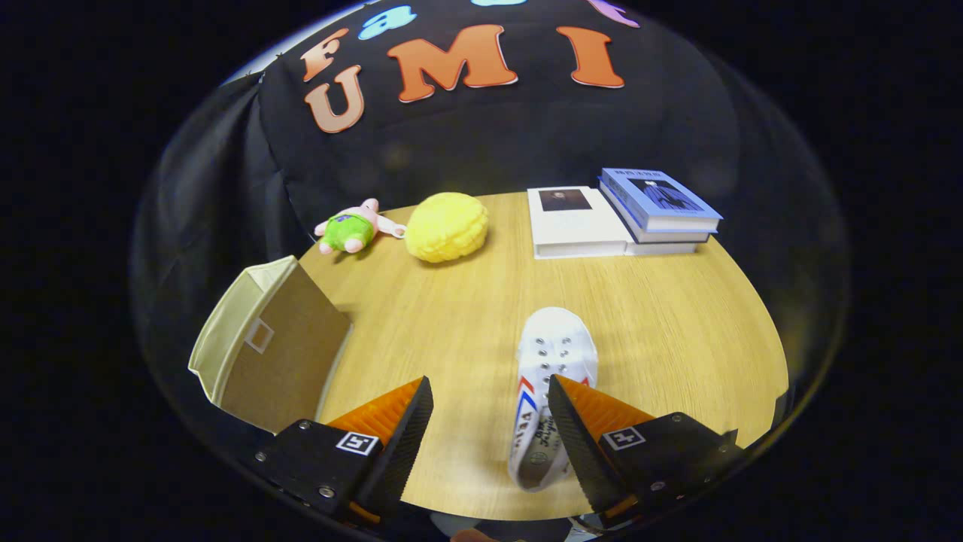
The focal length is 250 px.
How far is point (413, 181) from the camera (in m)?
0.757
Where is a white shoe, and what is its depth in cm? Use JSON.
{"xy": [557, 347], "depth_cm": 24.6}
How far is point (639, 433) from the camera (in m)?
0.061
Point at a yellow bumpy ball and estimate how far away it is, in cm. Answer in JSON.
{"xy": [446, 232], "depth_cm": 40.3}
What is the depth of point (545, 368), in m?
0.229
